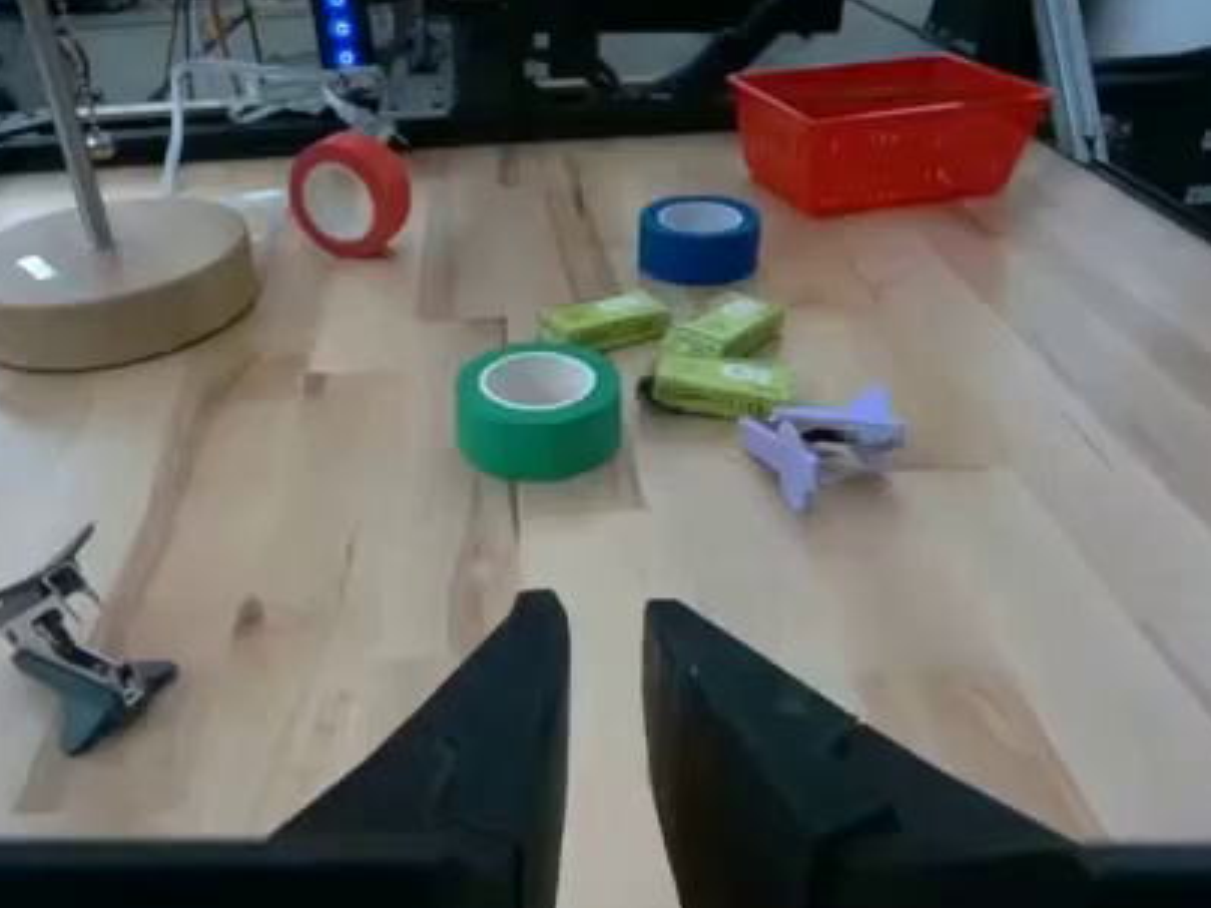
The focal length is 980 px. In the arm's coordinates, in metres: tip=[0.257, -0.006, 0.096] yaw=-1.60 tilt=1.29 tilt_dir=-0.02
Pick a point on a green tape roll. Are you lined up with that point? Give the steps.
Green tape roll: at (539, 395)
Going straight down, the gripper lands: below the image
Gap right in the image ≈ -0.008 m
Gap up in the image ≈ 0.277 m
Image right, in the arm's axes = (cos(yaw), sin(yaw)) = (cos(-1.60), sin(-1.60)) = (-0.029, -1.000)
Image up, in the arm's axes = (-sin(yaw), cos(yaw)) = (1.000, -0.029)
Move = gap right × image right + gap up × image up = -0.008 × (-0.029, -1.000) + 0.277 × (1.000, -0.029) = (0.277, 0.000) m
Target = tip + move = (0.257, -0.006) + (0.277, 0.000) = (0.534, -0.006) m
Length of the move = √(0.277² + 0.000²) = 0.277 m
Lined up (within 0.02 m)? 0.277 ≥ 0.02, so no
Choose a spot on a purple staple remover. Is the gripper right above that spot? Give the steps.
Purple staple remover: at (857, 431)
Going straight down, the gripper lands: below the image
Gap right in the image ≈ 0.117 m
Gap up in the image ≈ 0.240 m
Image right, in the arm's axes = (cos(yaw), sin(yaw)) = (cos(-1.60), sin(-1.60)) = (-0.029, -1.000)
Image up, in the arm's axes = (-sin(yaw), cos(yaw)) = (1.000, -0.029)
Move = gap right × image right + gap up × image up = 0.117 × (-0.029, -1.000) + 0.240 × (1.000, -0.029) = (0.237, -0.124) m
Target = tip + move = (0.257, -0.006) + (0.237, -0.124) = (0.494, -0.130) m
Length of the move = √(0.237² + (-0.124)²) = 0.267 m
Lined up (within 0.02 m)? 0.267 ≥ 0.02, so no
